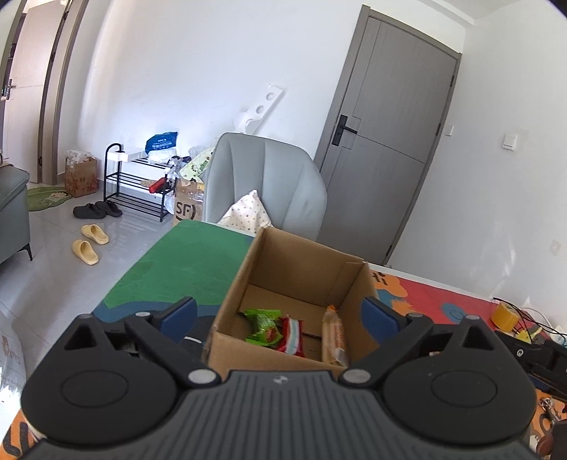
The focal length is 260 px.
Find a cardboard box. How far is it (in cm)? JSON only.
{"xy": [301, 269], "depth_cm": 36.9}
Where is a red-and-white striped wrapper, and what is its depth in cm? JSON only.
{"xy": [292, 336], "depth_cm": 29.0}
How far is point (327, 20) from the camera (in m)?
1.400
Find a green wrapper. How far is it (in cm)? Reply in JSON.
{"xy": [262, 324], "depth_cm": 29.1}
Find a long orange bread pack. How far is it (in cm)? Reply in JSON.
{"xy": [333, 336], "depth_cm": 27.8}
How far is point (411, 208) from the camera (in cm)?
191.5
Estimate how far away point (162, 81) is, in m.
1.672
